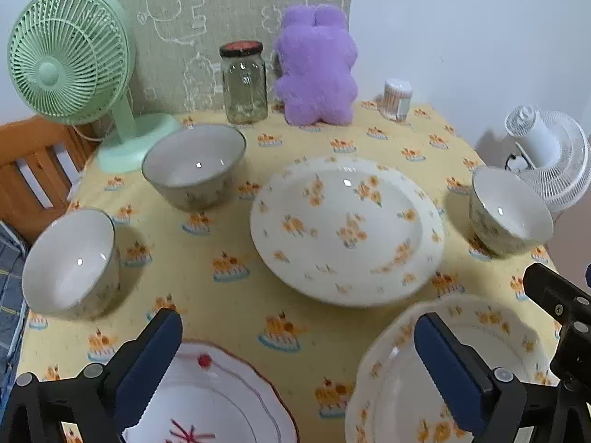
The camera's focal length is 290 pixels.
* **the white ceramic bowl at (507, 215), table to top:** 2.8 inches
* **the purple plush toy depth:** 15.3 inches
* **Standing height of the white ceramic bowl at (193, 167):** 2.7 inches
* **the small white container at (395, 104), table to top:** 2.7 inches
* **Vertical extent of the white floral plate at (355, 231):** 1.3 inches
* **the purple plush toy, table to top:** 7.4 inches
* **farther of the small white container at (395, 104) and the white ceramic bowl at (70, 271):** the small white container
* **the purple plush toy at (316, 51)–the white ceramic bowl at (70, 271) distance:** 18.2 inches
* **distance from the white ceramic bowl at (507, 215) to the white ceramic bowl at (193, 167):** 16.6 inches
